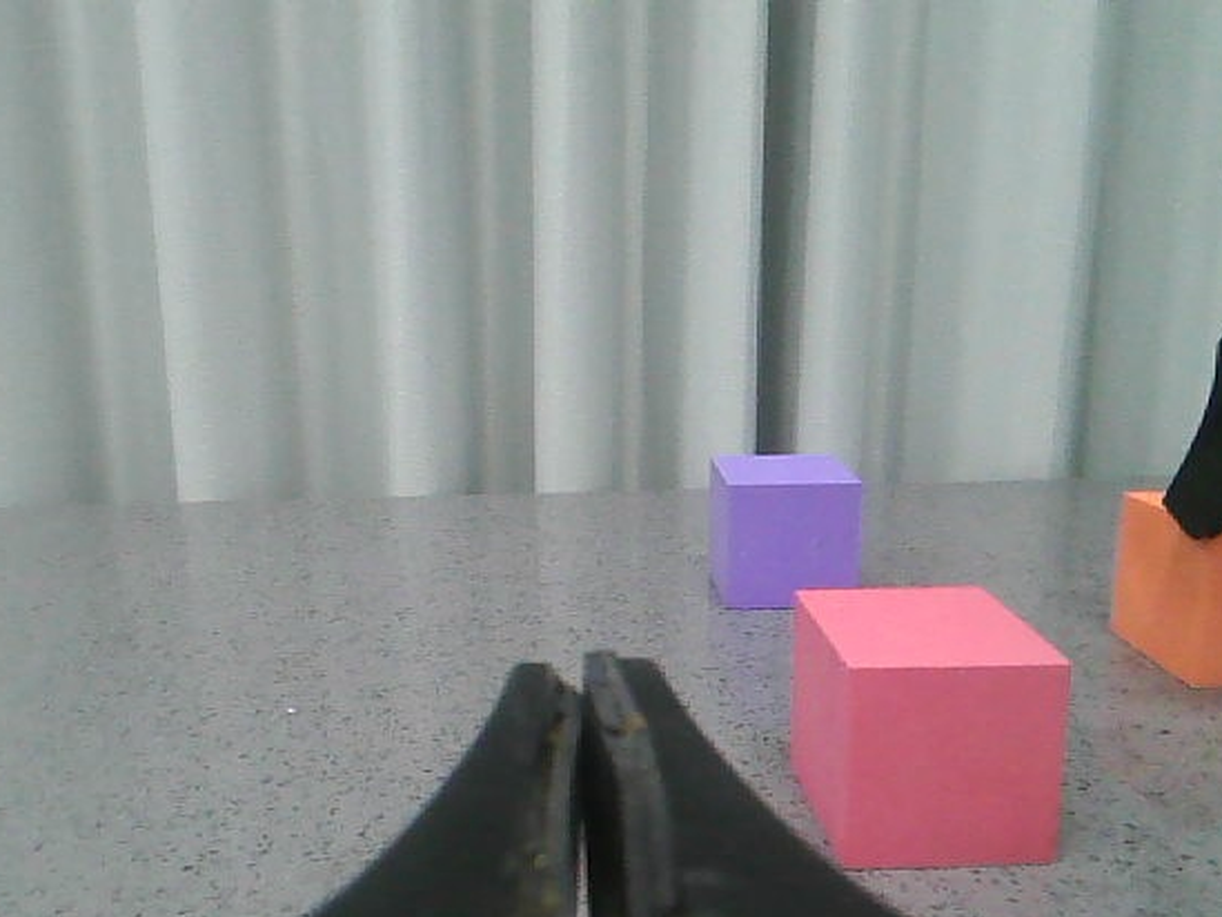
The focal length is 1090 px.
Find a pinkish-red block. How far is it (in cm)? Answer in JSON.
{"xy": [929, 695], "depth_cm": 29.2}
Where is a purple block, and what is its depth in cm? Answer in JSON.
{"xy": [782, 510], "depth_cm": 49.1}
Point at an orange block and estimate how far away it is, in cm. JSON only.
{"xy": [1203, 606], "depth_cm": 41.0}
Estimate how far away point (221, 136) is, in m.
0.666
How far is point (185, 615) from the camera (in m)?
0.507
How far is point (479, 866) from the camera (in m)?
0.069
